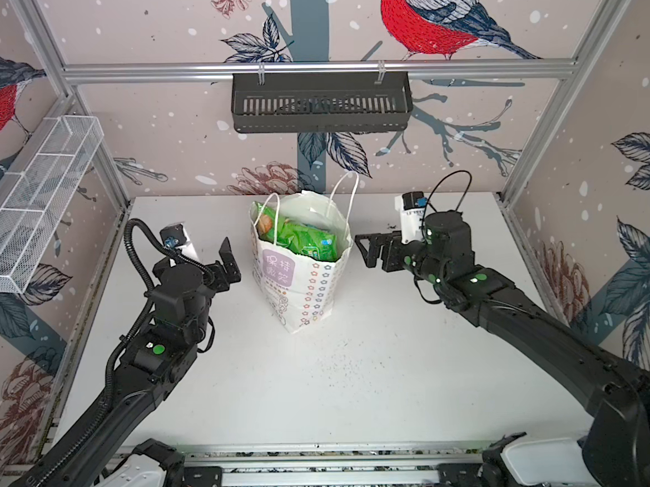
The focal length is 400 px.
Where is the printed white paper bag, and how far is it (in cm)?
(299, 258), 77.8 cm
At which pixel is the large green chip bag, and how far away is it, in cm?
(271, 227), 84.5 cm
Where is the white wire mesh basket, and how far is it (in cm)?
(6, 256), 70.9 cm
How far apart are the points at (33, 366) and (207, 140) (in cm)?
67.7
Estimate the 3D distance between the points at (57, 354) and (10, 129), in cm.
51.1
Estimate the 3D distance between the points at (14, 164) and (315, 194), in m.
0.606
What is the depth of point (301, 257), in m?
0.777
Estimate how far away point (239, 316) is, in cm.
97.6
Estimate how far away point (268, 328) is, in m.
0.956
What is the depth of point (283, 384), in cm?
87.5
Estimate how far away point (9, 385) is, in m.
0.790
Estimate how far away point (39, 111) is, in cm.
92.0
